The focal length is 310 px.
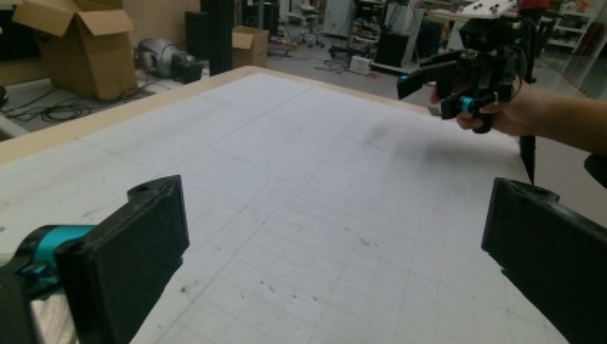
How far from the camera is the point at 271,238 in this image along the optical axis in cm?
25.8

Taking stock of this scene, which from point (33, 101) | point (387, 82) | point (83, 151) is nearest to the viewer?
point (83, 151)

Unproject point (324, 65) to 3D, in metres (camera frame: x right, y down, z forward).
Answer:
(0.216, -1.124, 3.274)

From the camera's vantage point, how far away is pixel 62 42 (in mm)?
1787

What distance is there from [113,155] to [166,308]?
0.21 metres

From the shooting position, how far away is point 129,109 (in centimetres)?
43.4

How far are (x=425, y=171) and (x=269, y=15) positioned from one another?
3665mm

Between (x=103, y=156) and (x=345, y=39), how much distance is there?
4586mm

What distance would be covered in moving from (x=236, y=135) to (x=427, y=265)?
0.27 meters

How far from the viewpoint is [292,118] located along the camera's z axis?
479 mm

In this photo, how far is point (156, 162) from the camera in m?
0.33

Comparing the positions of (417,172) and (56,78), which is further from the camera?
(56,78)

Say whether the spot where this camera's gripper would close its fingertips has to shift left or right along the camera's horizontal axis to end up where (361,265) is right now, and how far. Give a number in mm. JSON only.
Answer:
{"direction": "right", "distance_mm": 36}

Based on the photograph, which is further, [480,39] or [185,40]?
[185,40]

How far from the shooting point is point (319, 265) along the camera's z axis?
0.787ft

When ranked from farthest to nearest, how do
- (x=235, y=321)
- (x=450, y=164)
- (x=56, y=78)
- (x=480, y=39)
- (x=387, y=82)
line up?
(x=387, y=82), (x=56, y=78), (x=450, y=164), (x=480, y=39), (x=235, y=321)

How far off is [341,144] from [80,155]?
0.30 metres

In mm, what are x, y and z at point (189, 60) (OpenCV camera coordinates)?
(-852, -829, 2314)

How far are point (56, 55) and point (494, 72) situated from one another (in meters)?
2.36

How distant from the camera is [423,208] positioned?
32.0 centimetres

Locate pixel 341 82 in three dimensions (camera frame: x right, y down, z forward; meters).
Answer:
(0.345, -0.819, 2.845)

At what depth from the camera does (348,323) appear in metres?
0.20

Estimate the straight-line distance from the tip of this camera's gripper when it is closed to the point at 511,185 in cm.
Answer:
5.6

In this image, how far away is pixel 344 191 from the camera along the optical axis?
330 mm

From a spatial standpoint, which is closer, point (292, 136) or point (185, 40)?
point (292, 136)

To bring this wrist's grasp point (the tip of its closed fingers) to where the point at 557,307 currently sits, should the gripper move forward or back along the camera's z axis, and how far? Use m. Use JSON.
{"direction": "back", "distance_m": 0.041}

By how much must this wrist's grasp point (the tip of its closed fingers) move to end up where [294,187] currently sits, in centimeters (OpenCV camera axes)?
(-2.0, 0.8, 21.2)
